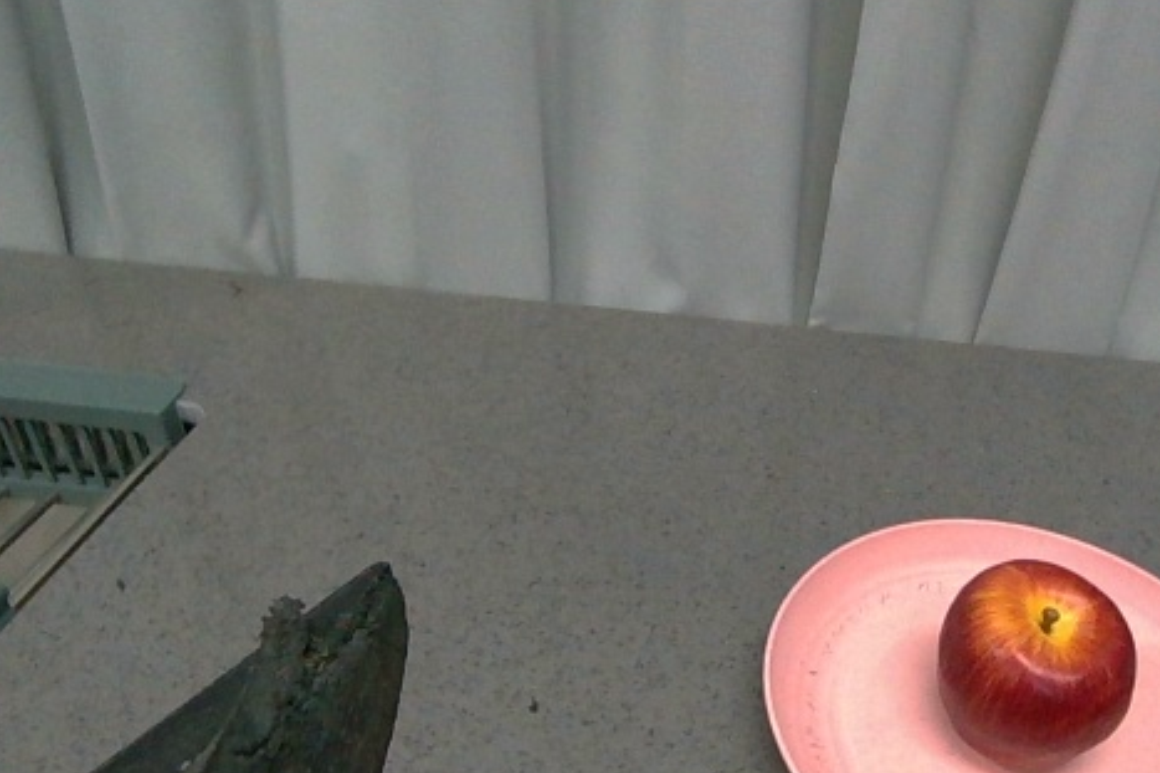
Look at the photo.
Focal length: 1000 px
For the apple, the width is 0.076 m.
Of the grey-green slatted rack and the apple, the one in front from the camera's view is the apple.
